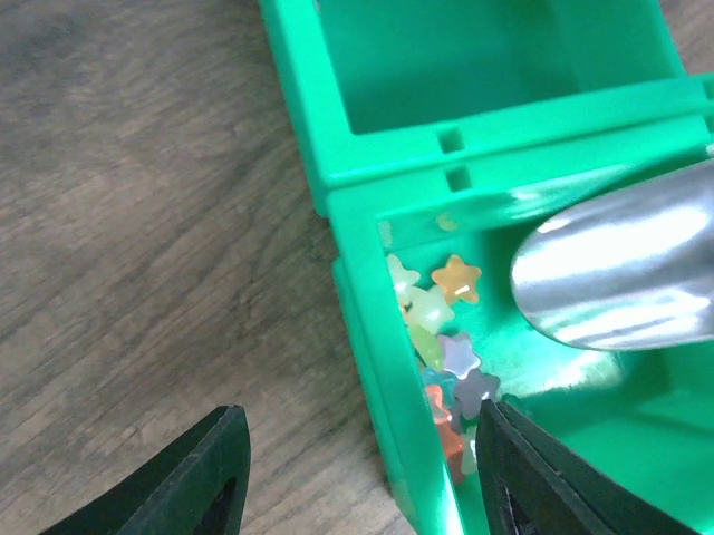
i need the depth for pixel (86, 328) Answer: Roughly 16.2 centimetres.
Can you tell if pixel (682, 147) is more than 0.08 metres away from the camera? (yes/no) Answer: yes
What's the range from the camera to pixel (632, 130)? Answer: About 12.7 centimetres from the camera.
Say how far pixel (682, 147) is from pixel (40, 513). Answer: About 24.3 centimetres apart.
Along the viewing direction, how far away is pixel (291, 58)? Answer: 10.9 centimetres from the camera.
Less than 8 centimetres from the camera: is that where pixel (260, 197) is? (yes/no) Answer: no
